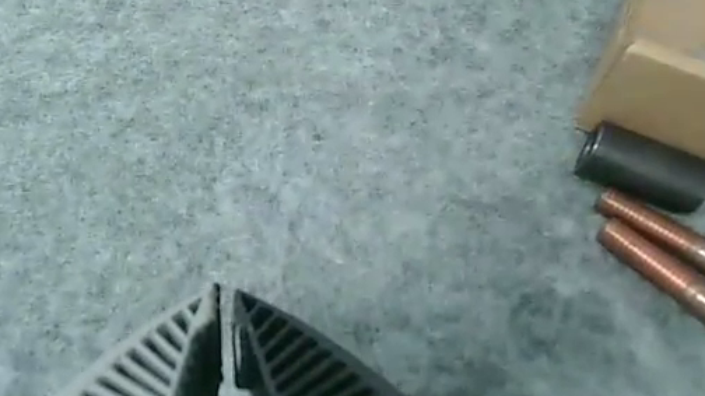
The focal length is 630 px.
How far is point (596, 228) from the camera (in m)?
0.191
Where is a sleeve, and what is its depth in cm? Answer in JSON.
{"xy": [645, 165], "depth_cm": 18.2}
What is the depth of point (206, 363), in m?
0.115
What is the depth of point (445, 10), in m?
0.239
